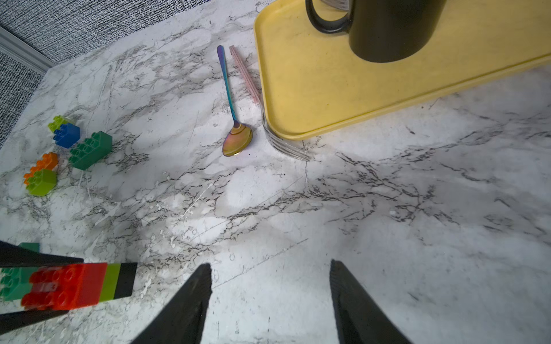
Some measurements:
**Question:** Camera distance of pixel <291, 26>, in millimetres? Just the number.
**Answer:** 274

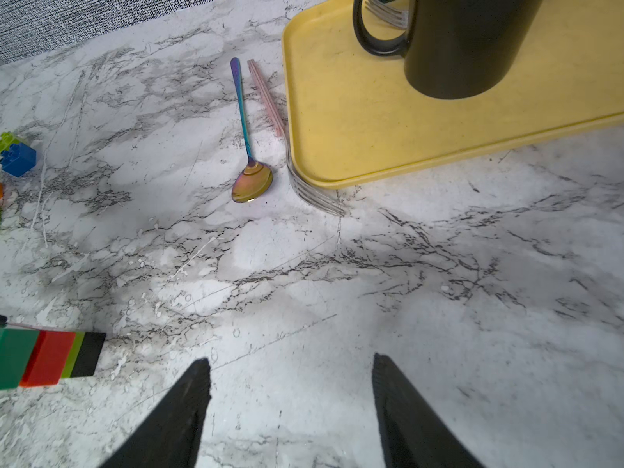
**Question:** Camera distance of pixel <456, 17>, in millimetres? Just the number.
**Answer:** 176

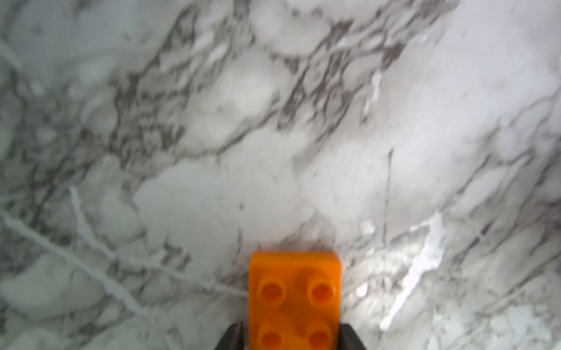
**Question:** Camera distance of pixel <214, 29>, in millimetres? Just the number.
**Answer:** 76

